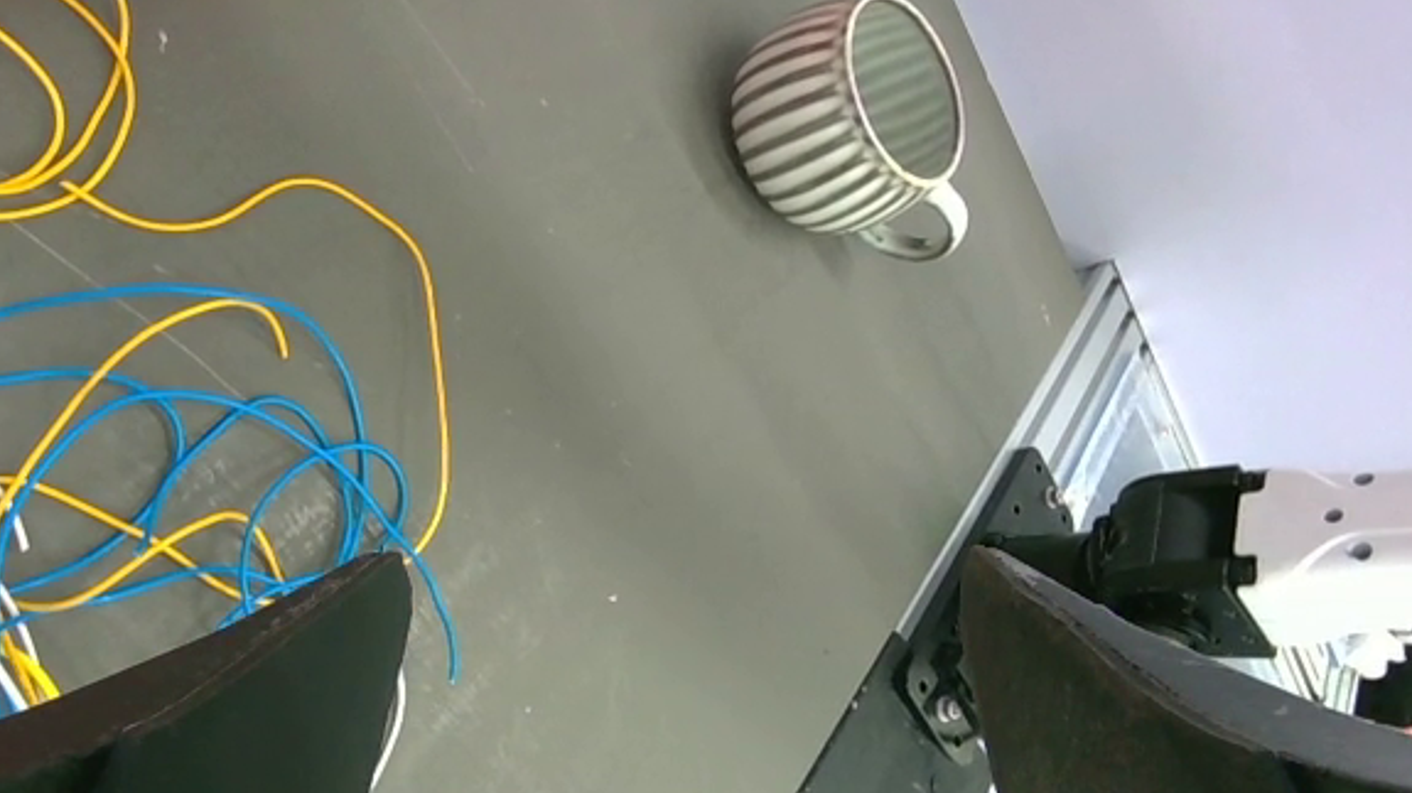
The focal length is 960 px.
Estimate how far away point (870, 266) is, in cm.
51.4
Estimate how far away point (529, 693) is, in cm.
34.3
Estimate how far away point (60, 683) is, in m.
0.249
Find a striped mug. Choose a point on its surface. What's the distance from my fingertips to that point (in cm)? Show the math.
Where the fingertips would meet: pixel (676, 574), depth ≈ 14.9 cm
Striped mug: pixel (845, 106), depth ≈ 39.3 cm
Forward = object depth − fingertip depth = 39.3 − 14.9 = 24.4 cm
Right of the fingertips ≈ 7.1 cm
Down from the fingertips ≈ -16.0 cm
Distance = √(forward² + right² + down²) = √(24.4² + 7.1² + (-16.0)²) = 30.0 cm
